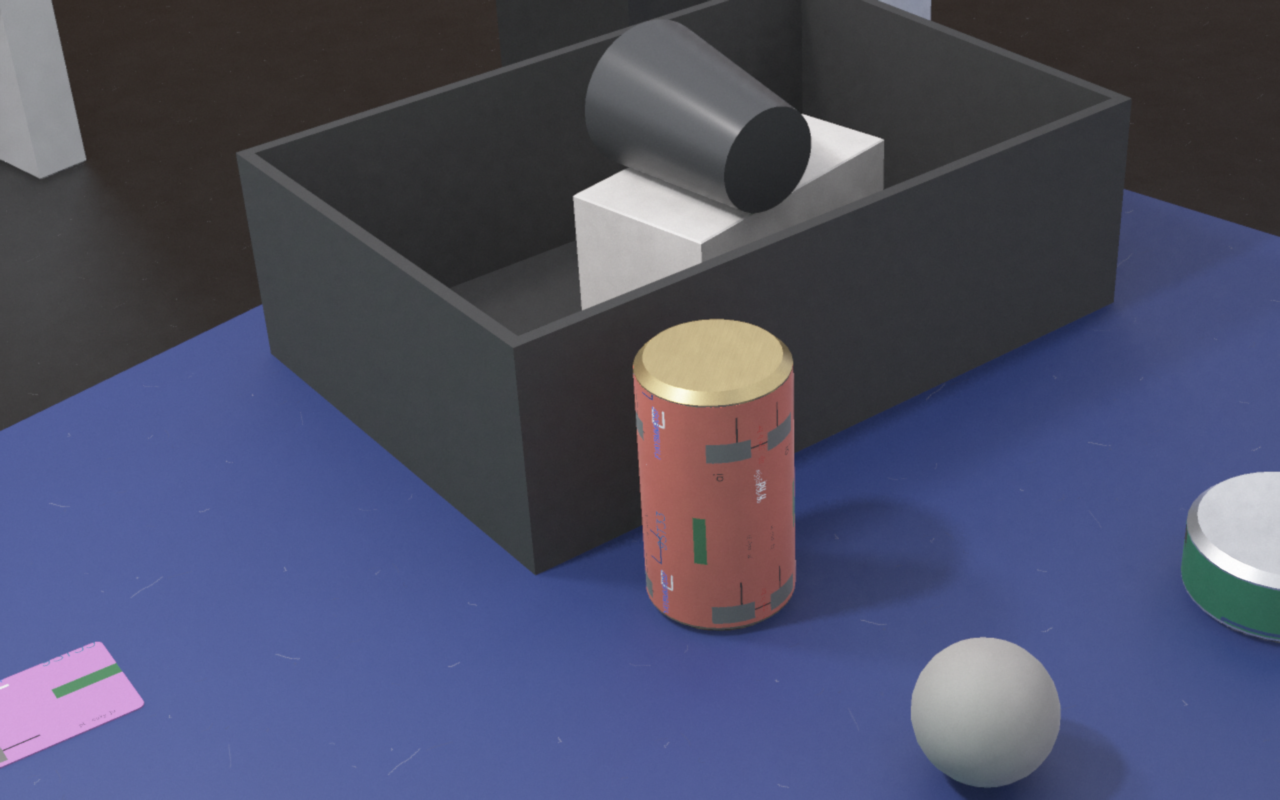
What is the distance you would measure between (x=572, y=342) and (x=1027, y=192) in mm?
278

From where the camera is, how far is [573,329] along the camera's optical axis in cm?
84.6

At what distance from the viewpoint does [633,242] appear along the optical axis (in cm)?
101.8

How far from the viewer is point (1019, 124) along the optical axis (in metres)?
1.08

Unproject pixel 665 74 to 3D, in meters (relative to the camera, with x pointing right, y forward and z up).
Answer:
(0.013, 1.001, 0.165)

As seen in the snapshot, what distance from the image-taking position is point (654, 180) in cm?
104.5

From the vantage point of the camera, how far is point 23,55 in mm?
2664

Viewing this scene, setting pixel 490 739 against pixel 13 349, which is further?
pixel 13 349

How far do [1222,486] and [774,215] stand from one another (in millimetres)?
277

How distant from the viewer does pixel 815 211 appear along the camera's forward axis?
104.9 cm

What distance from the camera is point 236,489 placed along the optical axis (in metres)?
0.96

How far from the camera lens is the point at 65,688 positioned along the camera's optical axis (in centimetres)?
84.1

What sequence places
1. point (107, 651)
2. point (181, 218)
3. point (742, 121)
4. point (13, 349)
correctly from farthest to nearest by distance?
point (181, 218)
point (13, 349)
point (742, 121)
point (107, 651)

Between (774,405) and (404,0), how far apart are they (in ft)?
8.55

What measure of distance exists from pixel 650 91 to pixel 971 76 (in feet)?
0.66

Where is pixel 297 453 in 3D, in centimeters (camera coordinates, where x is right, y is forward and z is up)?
(-17.2, 98.9, -2.7)

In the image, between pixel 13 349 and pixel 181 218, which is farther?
pixel 181 218

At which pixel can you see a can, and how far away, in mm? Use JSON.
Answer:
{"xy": [716, 472], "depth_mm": 804}
